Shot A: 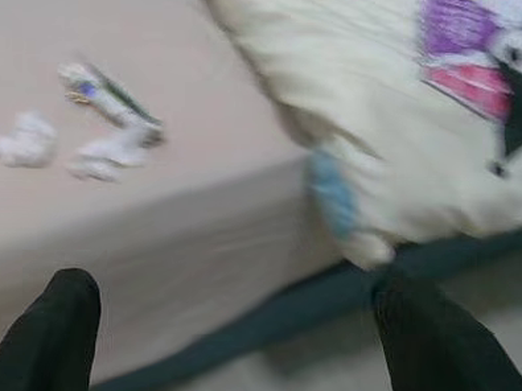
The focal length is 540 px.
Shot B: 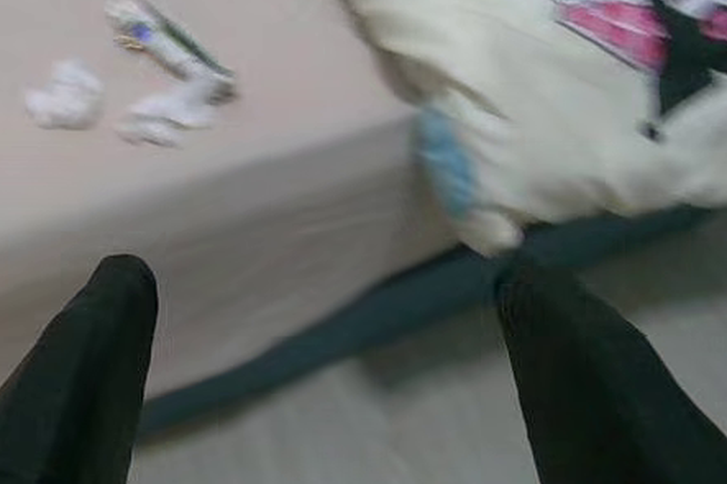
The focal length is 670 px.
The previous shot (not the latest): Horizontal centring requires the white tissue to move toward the right.
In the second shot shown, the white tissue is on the left.
